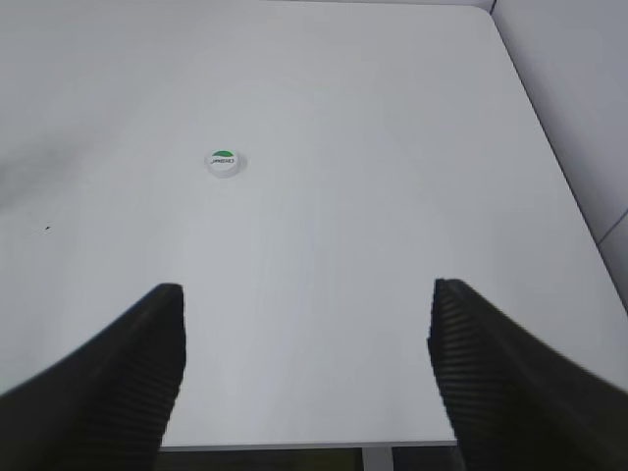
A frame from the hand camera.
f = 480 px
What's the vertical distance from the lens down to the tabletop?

Roughly 368 millimeters

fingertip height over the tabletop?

Roughly 256 millimeters

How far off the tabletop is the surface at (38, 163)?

Roughly 0 millimeters

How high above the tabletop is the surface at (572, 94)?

Roughly 23 millimeters

